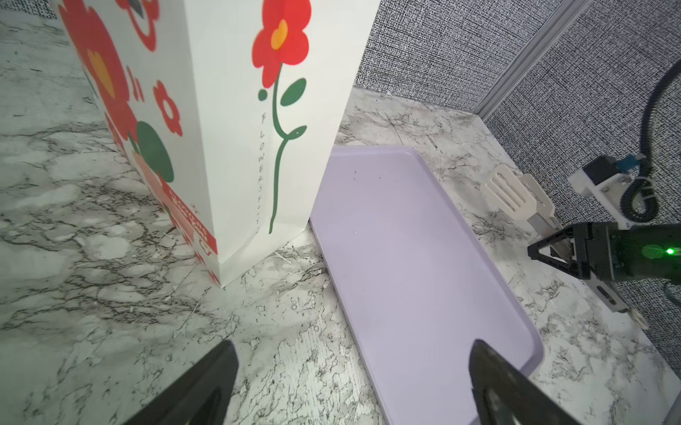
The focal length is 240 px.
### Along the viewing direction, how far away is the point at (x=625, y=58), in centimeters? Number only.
51.5

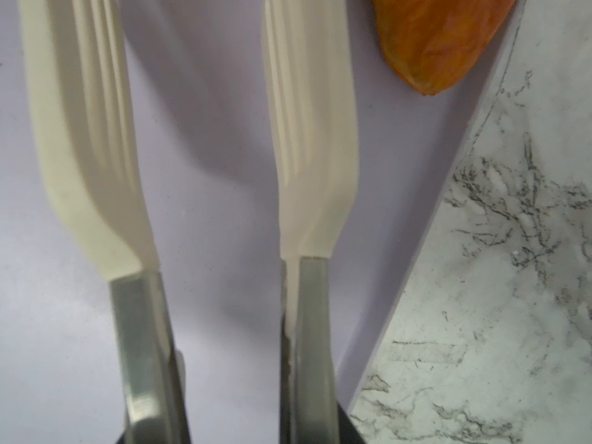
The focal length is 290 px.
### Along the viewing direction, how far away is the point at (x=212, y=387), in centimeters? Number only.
13.4

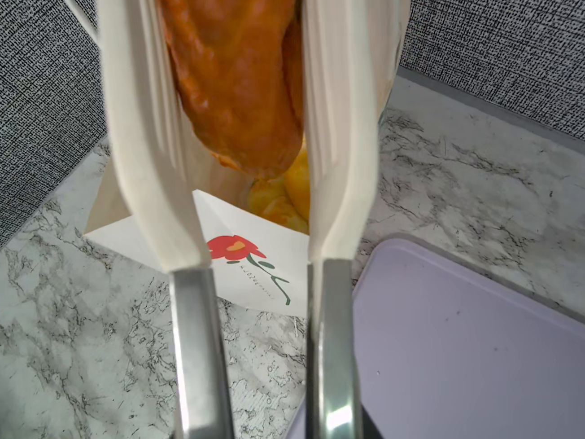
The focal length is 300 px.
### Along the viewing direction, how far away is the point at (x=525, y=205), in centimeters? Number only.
37.4

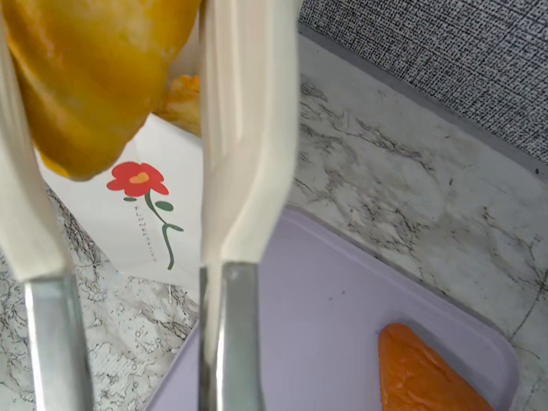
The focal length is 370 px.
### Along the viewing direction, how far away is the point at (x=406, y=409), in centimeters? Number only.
35.2

